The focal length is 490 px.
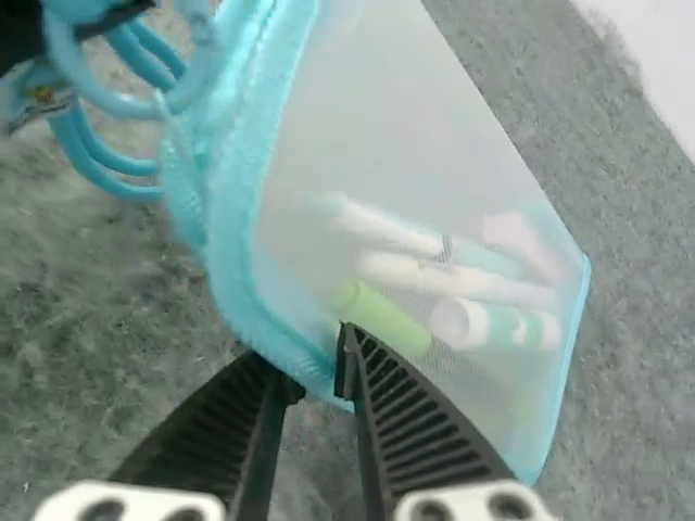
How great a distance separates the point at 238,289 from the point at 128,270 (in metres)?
0.099

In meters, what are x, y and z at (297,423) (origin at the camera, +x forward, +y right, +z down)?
(0.191, -0.023, 0.064)

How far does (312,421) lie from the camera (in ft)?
0.634

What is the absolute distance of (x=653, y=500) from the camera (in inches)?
9.47

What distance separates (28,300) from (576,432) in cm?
24.1

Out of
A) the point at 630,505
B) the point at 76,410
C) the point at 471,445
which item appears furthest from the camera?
the point at 630,505

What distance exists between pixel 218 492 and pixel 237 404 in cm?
2.3

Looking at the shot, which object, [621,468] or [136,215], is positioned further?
[621,468]

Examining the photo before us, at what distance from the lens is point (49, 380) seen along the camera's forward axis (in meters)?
0.168

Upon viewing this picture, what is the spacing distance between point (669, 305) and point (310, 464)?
0.823ft

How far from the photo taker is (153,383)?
0.179m

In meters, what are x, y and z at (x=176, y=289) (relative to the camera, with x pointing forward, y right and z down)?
(0.191, -0.070, 0.011)

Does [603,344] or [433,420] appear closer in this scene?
[433,420]

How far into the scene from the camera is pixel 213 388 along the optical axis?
10.2 cm

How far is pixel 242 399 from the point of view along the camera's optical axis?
3.95 inches

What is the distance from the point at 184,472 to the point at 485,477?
4.9 centimetres

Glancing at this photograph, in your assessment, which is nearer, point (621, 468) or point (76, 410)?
point (76, 410)

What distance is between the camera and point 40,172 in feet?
0.611

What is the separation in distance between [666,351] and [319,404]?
0.214 m

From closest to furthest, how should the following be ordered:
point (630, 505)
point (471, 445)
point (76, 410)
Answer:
point (471, 445), point (76, 410), point (630, 505)

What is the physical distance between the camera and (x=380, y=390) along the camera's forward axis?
105 mm

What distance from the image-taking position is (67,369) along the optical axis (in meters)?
0.171

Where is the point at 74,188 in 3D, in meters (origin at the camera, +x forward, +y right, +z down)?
(0.189, -0.109, -0.028)
